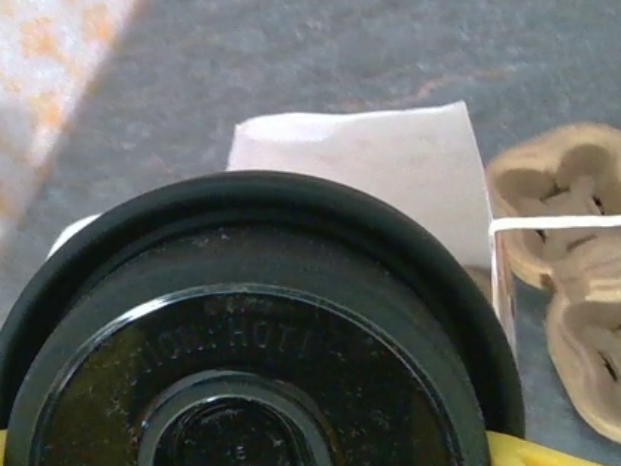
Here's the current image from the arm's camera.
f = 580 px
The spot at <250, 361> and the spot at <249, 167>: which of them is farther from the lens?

the spot at <249, 167>

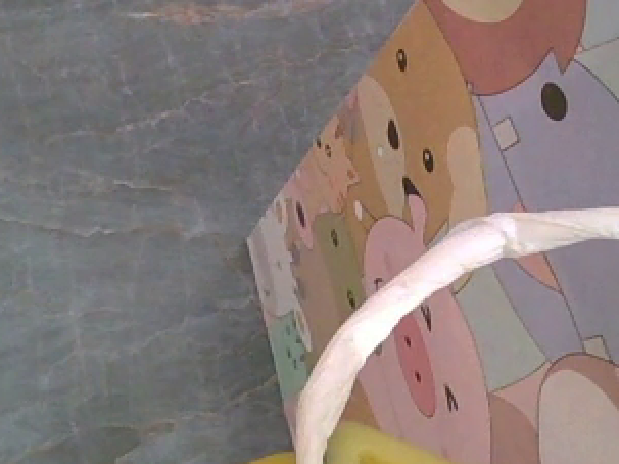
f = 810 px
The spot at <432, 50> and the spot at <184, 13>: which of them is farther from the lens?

the spot at <184, 13>

